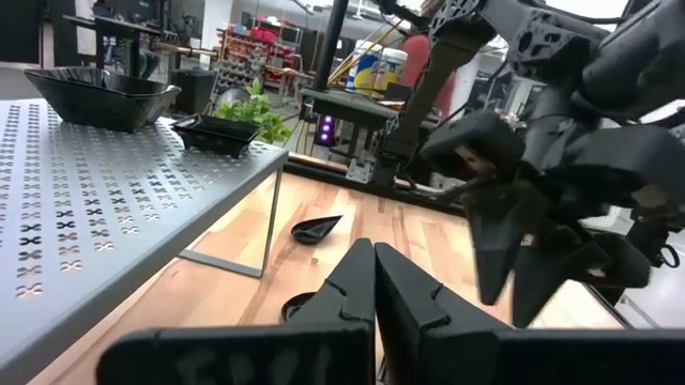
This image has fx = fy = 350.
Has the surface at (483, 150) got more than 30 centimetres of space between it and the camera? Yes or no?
No

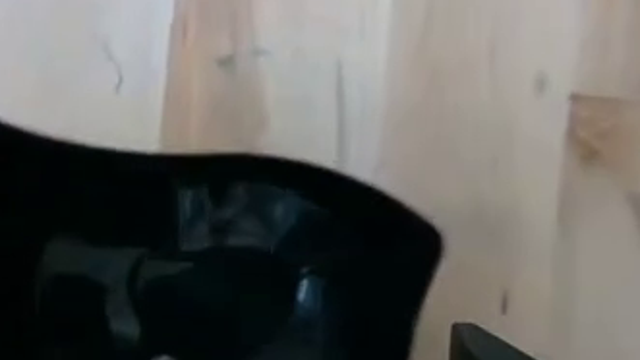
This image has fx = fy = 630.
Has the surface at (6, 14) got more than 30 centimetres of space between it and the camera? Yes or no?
No

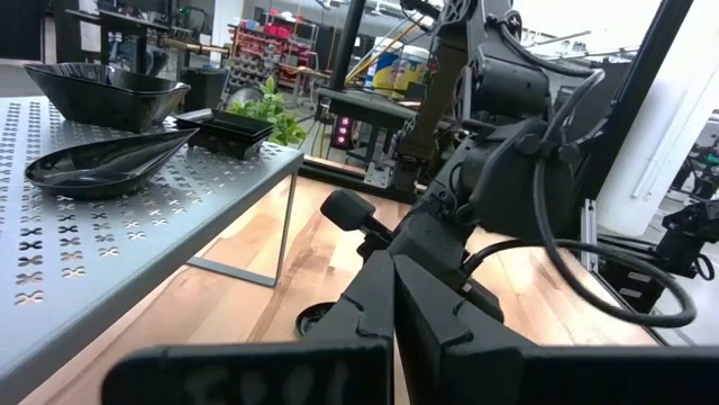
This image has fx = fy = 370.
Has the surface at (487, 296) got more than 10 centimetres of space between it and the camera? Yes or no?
Yes

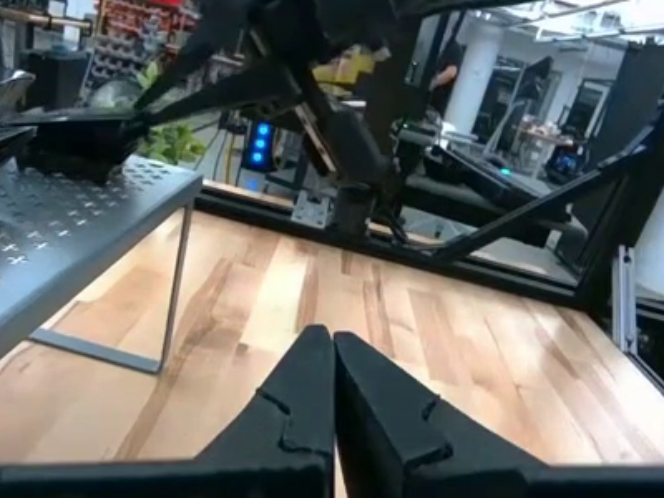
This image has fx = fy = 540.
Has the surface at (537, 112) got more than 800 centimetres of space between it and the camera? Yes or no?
No

